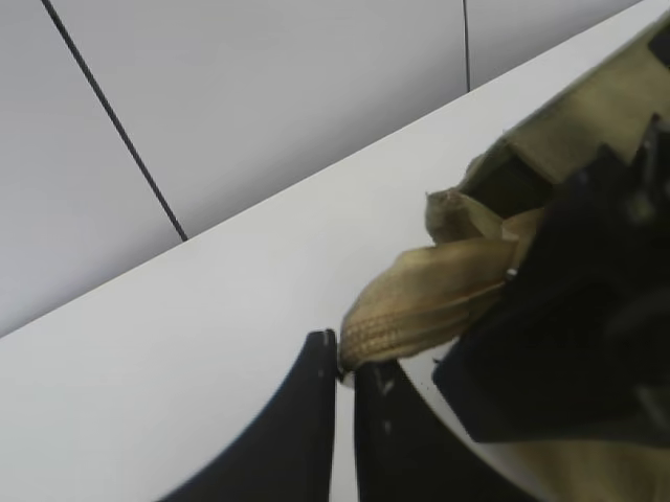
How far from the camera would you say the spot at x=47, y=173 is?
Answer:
Approx. 432 mm.
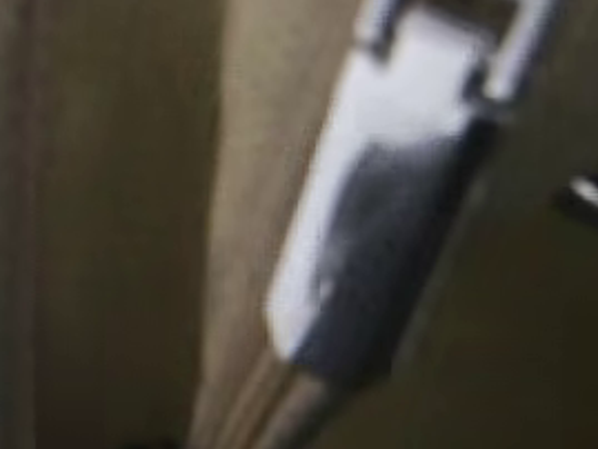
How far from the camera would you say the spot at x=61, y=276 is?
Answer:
Approx. 96 mm.
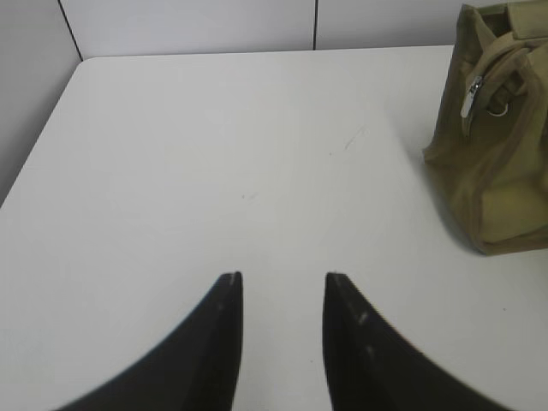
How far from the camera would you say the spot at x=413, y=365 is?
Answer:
Approx. 75 mm.
